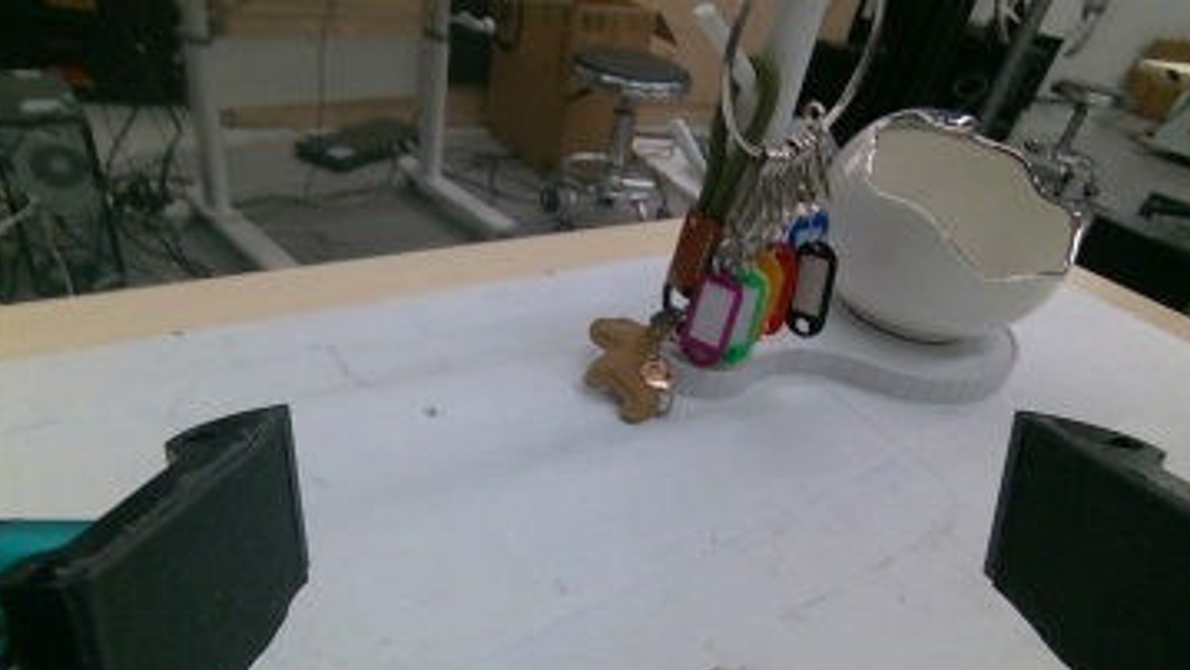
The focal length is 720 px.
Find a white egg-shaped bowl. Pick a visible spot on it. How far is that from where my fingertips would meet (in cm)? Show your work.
Where the fingertips would meet: at (639, 438), depth ≈ 11.2 cm
White egg-shaped bowl: at (952, 280), depth ≈ 35.0 cm
Forward = object depth - fingertip depth = 35.0 - 11.2 = 23.8 cm
Right of the fingertips ≈ 17.7 cm
Down from the fingertips ≈ -6.3 cm
Straight-line distance = √(forward² + right² + down²) = √(23.8² + 17.7² + (-6.3)²) = 30.3 cm
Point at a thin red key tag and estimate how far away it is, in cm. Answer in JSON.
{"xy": [711, 313], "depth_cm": 32.0}
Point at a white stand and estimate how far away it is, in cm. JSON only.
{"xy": [419, 167], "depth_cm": 197.9}
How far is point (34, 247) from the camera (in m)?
1.299
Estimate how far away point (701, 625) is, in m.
0.237
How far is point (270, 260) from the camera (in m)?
1.486
